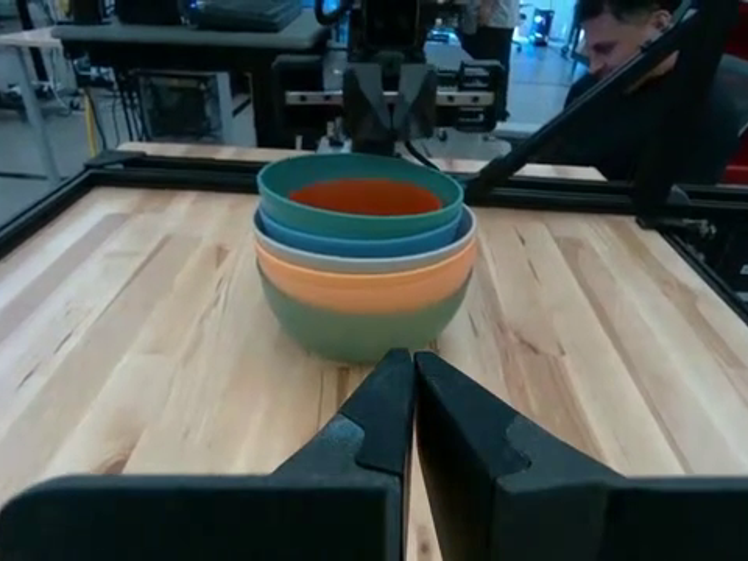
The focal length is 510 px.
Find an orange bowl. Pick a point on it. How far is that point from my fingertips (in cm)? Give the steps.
Where the fingertips would meet: pixel (415, 374), depth ~ 11.0 cm
Orange bowl: pixel (387, 293), depth ~ 32.9 cm
Ahead = object depth - fingertip depth = 32.9 - 11.0 = 21.9 cm
Right of the fingertips ~ 0.2 cm
Down from the fingertips ~ -1.4 cm
Distance = sqrt(ahead**2 + right**2 + down**2) = sqrt(21.9**2 + 0.2**2 + (-1.4)**2) = 21.9 cm
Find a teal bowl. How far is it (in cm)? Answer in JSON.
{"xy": [290, 173], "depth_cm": 41.0}
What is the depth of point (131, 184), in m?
0.665
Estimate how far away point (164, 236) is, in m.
0.559
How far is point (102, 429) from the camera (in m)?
0.331
